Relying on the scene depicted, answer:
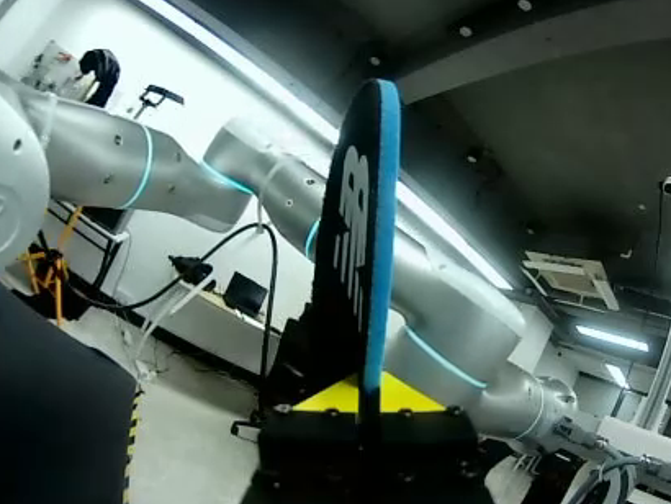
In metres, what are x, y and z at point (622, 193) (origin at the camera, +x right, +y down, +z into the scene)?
(2.699, -0.563, 2.398)

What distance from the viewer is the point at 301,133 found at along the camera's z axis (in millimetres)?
3179

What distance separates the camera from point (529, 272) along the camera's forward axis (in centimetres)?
388.1

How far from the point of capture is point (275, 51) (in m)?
2.659

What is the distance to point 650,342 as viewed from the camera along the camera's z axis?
309.0 cm

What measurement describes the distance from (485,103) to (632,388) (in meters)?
5.166

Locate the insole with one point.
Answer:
(367,229)

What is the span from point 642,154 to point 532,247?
2.329 meters

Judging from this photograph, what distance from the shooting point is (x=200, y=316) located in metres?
3.057

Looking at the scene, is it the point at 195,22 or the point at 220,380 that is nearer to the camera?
the point at 195,22

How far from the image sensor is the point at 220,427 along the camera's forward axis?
211.0 cm

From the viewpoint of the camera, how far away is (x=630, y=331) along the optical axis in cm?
337.7

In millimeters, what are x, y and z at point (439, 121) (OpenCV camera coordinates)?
(1041, -1335, 3235)

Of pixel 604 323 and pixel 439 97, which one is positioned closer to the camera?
pixel 439 97

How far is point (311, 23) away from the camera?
268.4 centimetres

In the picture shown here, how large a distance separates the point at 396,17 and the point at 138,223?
9.043 feet

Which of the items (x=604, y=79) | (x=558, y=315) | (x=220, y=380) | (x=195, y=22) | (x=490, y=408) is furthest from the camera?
(x=558, y=315)

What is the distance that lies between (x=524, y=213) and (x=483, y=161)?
99.7cm
